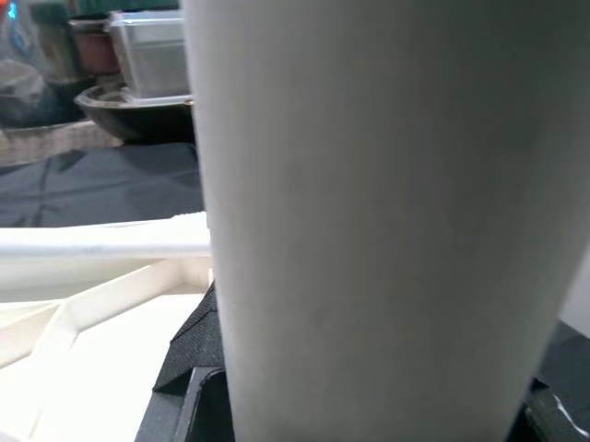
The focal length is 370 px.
the surface at [357, 142] z-depth:
43 millimeters.
spatial distance the surface at [221, 412] to the surface at [544, 401]:
55 millimeters.
the surface at [200, 350] distance from viewpoint:
66 millimeters.
viewer distance to the surface at [544, 401]:
63 millimeters.
sensor-to-surface at [333, 241] distance:
48 millimeters.
